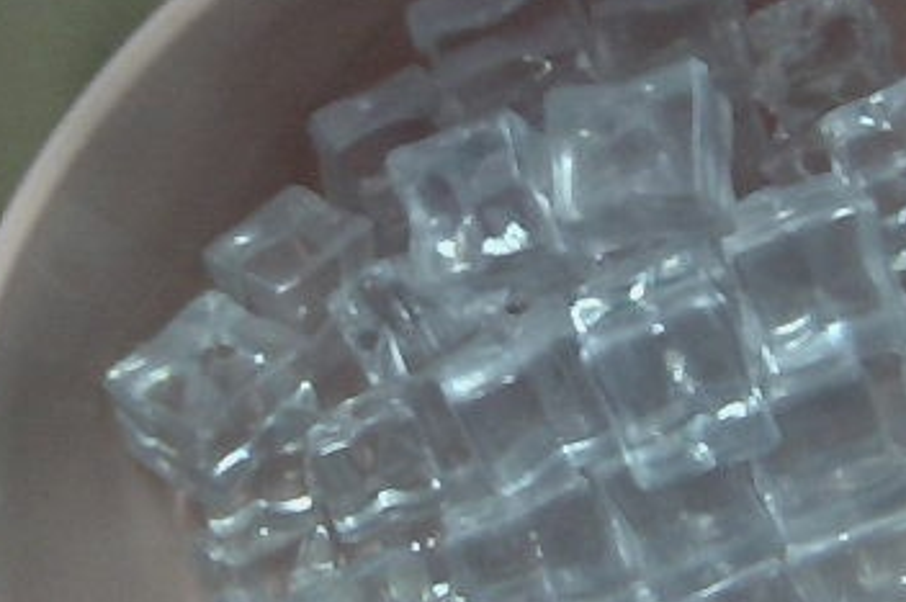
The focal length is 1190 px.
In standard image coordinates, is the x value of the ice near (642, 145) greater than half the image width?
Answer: Yes
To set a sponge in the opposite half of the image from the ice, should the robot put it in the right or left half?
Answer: Left
